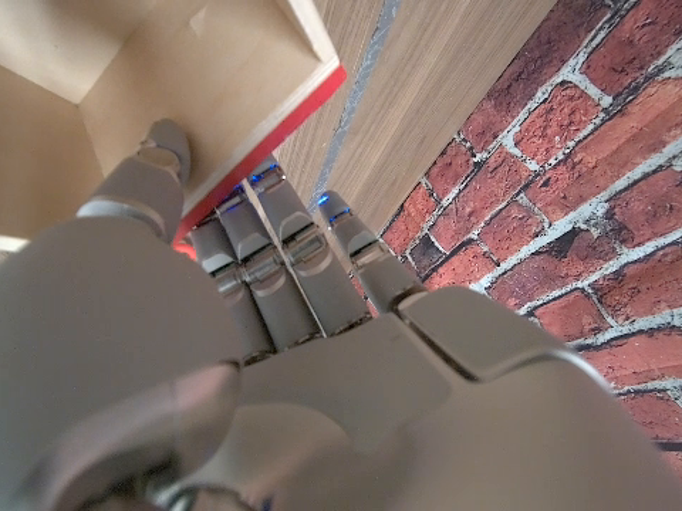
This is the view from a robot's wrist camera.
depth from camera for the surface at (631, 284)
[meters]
0.427 meters.
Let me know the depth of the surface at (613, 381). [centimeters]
47.7 centimeters.
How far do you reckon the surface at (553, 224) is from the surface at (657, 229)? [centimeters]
9.8 centimeters.
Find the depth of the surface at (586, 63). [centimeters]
38.8 centimeters.
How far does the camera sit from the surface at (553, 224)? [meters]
0.470 meters.
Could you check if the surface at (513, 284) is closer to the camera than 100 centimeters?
Yes.
